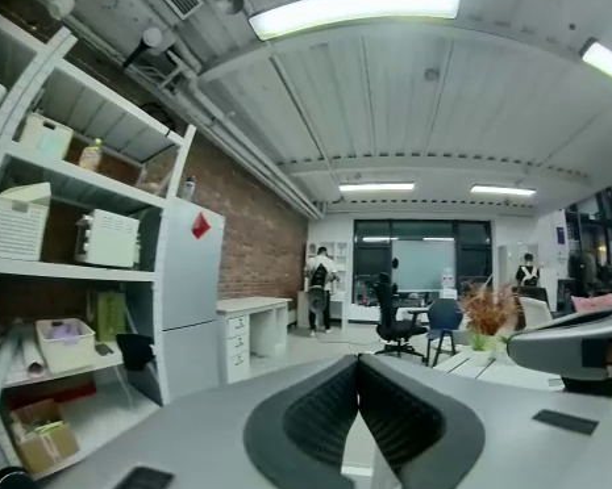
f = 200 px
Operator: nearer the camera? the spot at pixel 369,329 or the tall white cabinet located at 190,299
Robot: The tall white cabinet located at 190,299.
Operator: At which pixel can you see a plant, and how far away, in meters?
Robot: 490,310, 0.41 metres
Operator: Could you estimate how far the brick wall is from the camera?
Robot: 3.03 metres.
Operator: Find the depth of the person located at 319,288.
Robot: 3.32 metres.
